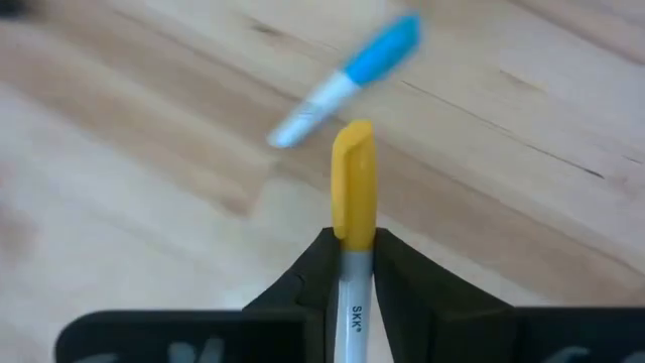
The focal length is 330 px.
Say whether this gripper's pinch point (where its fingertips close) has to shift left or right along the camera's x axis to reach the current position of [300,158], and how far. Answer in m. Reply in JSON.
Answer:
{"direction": "left", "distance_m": 0.023}

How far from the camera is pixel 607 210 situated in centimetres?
15.1

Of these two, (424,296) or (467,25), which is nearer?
(424,296)

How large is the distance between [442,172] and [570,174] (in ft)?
0.187

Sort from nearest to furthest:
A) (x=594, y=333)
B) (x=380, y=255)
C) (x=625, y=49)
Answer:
(x=594, y=333)
(x=380, y=255)
(x=625, y=49)

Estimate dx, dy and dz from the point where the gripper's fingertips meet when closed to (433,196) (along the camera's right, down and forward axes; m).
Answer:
(0.046, -0.012, 0.058)

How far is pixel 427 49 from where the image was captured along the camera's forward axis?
149 mm

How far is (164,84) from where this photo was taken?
18.2 centimetres

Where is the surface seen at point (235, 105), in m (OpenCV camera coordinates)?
(-0.047, -0.042, 0.176)

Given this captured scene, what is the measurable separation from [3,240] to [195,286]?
0.163 m

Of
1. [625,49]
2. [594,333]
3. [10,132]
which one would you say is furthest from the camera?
[10,132]

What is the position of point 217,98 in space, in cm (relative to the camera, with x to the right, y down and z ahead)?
(-5.8, -4.6, 17.8)

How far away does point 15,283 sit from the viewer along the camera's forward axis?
259 mm

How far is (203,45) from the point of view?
17.1 centimetres

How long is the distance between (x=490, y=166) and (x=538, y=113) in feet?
0.101

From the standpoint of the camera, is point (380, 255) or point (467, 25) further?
point (467, 25)

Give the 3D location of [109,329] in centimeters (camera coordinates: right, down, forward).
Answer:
(-2.4, 1.6, 3.6)

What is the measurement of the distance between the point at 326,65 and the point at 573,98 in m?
0.112

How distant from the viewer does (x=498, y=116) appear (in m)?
0.150

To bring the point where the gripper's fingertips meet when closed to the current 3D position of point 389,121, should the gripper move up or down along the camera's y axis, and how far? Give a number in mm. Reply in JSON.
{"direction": "up", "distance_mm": 49}

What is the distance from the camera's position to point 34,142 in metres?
0.214

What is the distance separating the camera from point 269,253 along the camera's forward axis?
19.8 cm

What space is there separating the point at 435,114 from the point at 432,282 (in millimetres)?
108

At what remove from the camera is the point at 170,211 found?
20.6 cm

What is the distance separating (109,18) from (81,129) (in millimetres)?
71

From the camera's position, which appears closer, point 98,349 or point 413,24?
point 98,349

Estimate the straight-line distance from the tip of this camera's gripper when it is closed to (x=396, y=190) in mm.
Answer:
69
